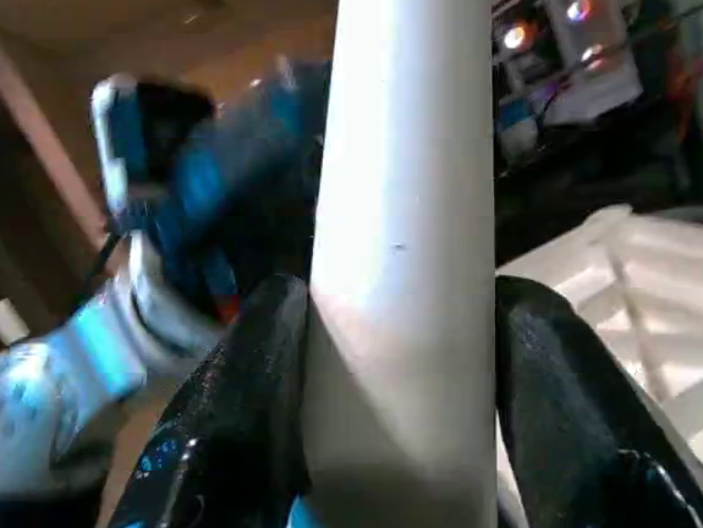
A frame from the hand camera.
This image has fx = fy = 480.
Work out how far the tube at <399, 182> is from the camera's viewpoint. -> 9.5 cm
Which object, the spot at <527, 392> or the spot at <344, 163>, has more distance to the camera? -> the spot at <344, 163>
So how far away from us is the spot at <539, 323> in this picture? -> 8.1 cm
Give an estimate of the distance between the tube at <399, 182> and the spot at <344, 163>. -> 1.4 cm
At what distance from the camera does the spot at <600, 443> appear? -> 6.1 cm
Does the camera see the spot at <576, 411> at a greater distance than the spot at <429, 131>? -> no
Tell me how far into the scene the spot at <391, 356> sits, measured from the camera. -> 8.5 cm
